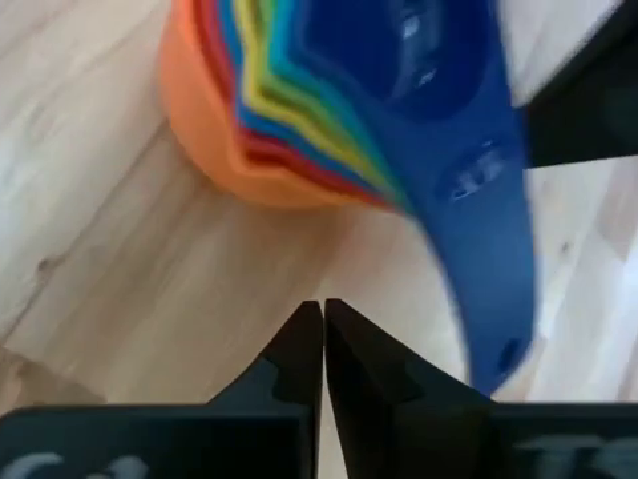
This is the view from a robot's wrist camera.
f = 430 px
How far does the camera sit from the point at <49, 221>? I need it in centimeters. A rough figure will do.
11 cm

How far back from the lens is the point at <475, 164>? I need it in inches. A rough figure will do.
4 in

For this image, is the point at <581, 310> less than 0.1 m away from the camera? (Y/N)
N

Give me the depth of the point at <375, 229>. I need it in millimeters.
177 mm

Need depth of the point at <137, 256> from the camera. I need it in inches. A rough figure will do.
5 in

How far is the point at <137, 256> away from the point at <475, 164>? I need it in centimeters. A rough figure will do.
10 cm

